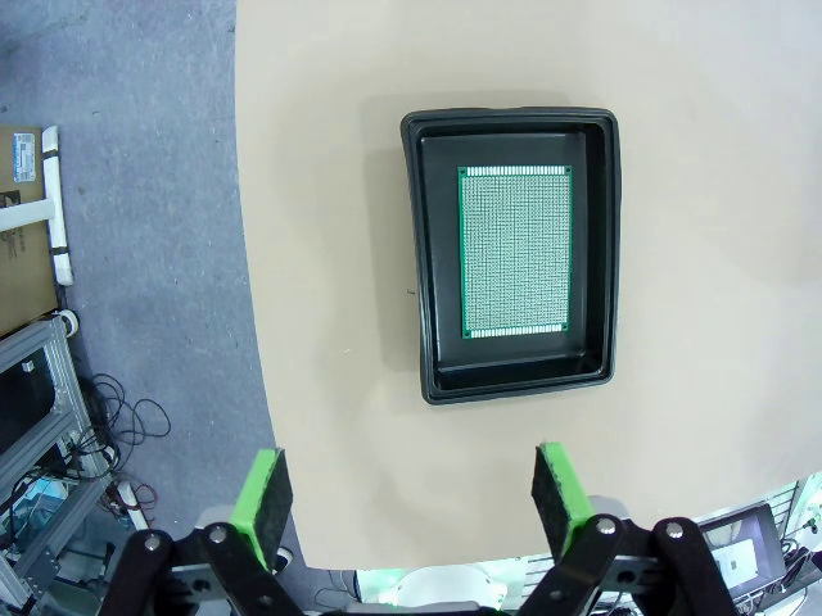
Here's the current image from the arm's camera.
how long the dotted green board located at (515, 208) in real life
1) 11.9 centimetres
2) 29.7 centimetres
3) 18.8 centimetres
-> 1
